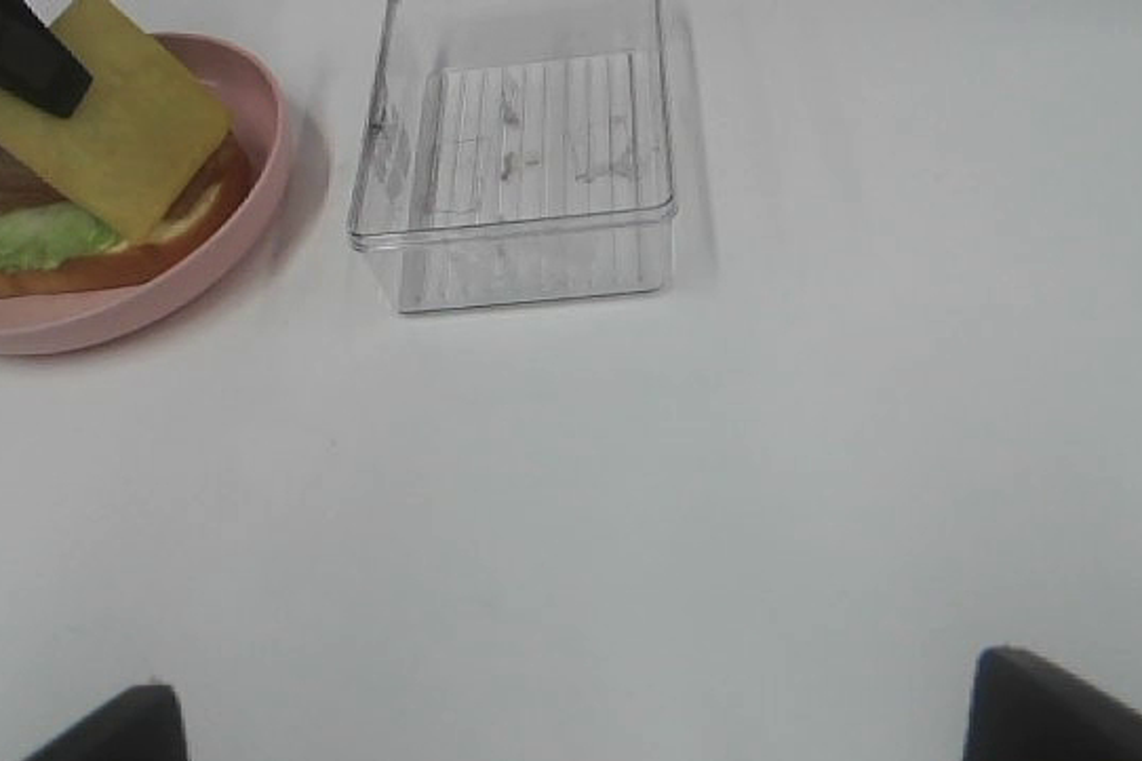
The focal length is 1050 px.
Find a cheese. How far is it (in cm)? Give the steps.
Pixel: (148, 125)
Opposite edges: (51, 183), (163, 49)
Size in the image = √((163 − 51)² + (183 − 49)²) = 175 px
Physical size ≈ 7.6 cm
Distance = focal length × physical size / size in the image = 1050 × 7.6 / 175 = 45.6 cm
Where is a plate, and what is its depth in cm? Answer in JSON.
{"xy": [32, 325], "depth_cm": 43.9}
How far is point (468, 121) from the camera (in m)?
0.526
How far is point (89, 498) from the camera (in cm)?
41.8
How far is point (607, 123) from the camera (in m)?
0.513
